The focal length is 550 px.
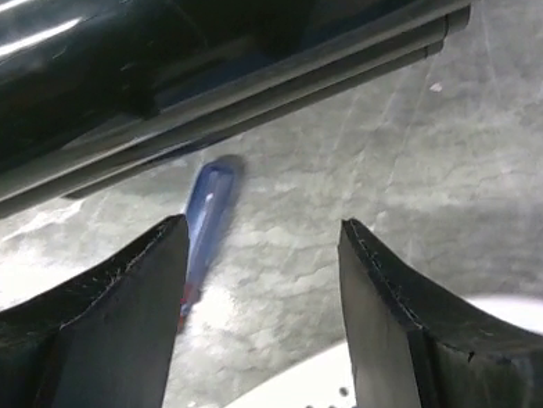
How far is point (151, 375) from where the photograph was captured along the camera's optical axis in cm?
11.3

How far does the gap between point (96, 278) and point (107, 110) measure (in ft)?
0.139

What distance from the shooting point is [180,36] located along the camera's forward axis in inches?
4.44

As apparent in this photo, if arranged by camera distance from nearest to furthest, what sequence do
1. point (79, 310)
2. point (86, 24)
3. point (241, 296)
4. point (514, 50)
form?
point (79, 310) < point (86, 24) < point (514, 50) < point (241, 296)

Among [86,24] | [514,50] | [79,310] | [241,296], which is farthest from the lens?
[241,296]

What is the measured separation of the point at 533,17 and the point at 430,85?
59 millimetres

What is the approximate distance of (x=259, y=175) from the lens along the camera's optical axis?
0.290 m

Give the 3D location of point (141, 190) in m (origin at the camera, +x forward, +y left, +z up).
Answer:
(0.302, 0.072, 0.008)

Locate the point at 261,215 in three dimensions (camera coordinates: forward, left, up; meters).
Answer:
(0.293, 0.006, -0.006)

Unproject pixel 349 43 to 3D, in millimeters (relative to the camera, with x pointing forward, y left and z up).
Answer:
(127, -19, 38)

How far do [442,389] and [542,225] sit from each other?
247 mm

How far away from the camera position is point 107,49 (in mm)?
112

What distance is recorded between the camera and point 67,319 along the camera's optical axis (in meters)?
0.081

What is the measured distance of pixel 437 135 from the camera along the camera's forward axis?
0.272 m

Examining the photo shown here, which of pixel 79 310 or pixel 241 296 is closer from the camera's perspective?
pixel 79 310

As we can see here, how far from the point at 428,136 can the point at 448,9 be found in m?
0.153

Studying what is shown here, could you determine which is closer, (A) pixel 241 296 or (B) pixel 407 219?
(B) pixel 407 219

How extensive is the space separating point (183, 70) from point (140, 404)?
2.73 inches

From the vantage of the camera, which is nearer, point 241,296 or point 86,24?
point 86,24

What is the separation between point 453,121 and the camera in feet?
0.886

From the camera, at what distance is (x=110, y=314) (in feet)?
0.286

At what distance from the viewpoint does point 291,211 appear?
0.290 meters

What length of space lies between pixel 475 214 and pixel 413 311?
20.7cm
